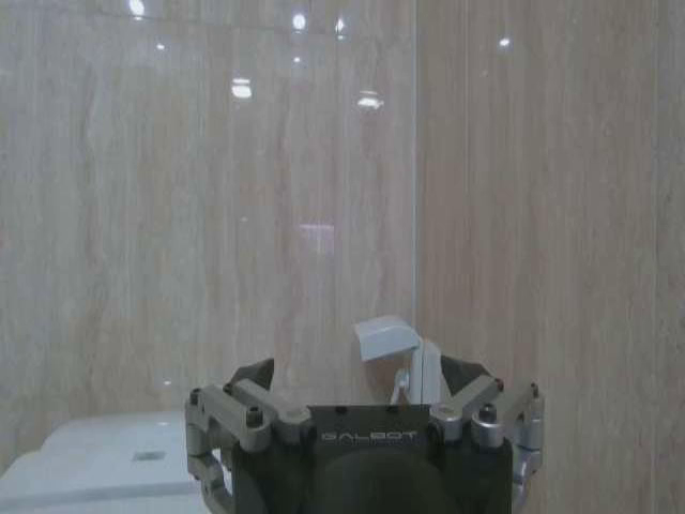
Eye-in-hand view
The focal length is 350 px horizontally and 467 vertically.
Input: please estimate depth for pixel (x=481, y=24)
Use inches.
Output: 19.7
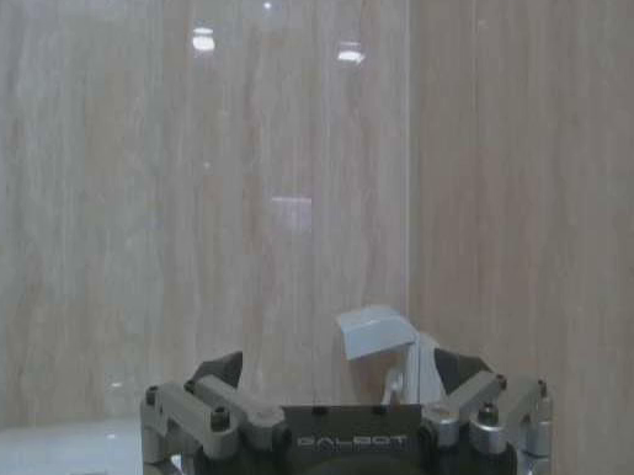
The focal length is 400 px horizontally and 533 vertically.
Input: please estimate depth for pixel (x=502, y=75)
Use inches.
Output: 17.2
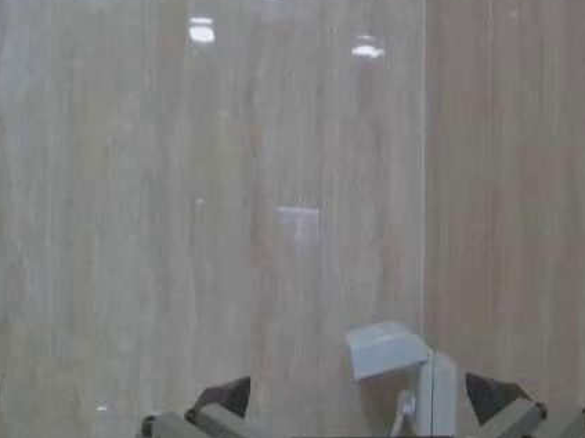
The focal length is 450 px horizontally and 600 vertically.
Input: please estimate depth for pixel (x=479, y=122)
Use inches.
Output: 21.3
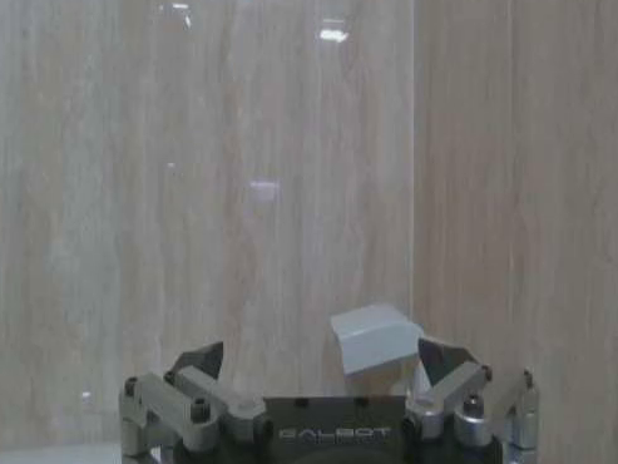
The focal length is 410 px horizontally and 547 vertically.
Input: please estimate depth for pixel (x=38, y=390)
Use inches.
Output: 21.5
